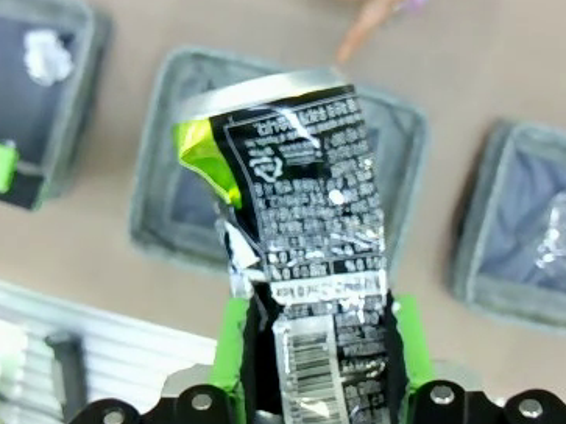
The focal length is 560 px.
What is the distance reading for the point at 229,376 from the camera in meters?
0.12

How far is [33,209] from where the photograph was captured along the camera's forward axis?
36.2 cm

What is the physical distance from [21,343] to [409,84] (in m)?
0.67

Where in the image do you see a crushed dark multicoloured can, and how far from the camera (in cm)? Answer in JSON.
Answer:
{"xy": [303, 220], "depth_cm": 13.1}

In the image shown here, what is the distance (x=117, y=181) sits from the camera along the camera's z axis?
2.105 ft

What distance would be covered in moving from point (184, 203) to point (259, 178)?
1.721 feet

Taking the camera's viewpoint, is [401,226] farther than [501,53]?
No

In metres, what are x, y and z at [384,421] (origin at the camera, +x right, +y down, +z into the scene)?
(0.026, 0.053, 0.137)

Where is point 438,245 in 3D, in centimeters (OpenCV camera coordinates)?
(18.7, 4.1, 67.3)

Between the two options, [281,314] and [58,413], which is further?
[58,413]

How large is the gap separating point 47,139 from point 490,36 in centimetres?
53.8

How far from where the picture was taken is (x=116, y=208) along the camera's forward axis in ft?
2.12

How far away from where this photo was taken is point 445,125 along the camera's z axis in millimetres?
651

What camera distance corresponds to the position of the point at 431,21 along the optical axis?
0.63 meters

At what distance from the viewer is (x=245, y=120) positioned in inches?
5.04

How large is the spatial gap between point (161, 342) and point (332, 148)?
74.9cm

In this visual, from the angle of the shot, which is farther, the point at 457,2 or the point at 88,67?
the point at 457,2

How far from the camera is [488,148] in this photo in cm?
63.1
